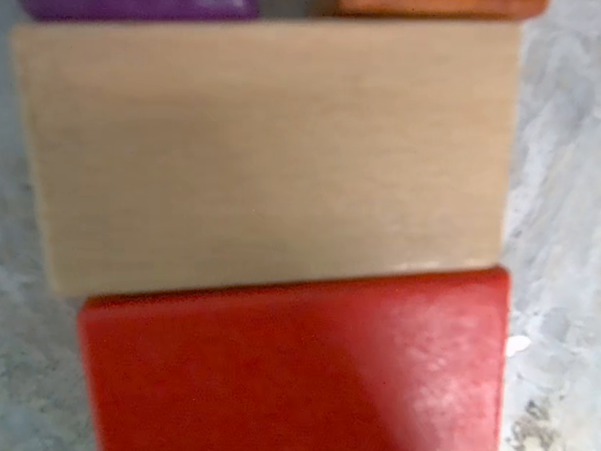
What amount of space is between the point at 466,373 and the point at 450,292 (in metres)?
0.01

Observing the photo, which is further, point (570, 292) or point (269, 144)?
point (570, 292)

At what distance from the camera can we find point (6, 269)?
0.277 ft

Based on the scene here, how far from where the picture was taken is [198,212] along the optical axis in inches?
2.36

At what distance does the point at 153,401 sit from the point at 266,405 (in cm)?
1.5

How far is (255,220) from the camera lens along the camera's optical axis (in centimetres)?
6.1

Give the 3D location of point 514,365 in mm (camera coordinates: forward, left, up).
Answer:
(106, -46, -29)

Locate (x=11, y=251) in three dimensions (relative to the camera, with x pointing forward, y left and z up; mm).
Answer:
(84, 51, -4)

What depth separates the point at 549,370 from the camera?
0.11 m

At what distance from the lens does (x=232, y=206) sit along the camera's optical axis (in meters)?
0.06

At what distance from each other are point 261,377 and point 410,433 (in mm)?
24

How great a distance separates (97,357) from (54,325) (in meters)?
0.03

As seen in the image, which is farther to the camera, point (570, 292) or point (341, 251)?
point (570, 292)

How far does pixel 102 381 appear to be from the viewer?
6.2 centimetres

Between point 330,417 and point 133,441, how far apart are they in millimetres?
28

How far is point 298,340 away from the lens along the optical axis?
6.6 cm

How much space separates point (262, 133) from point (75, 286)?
0.03 meters

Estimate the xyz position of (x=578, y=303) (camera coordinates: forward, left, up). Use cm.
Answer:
(10.6, -5.8, -1.6)

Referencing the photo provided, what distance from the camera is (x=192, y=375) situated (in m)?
0.06

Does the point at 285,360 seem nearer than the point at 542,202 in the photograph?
Yes

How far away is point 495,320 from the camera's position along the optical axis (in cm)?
7.0
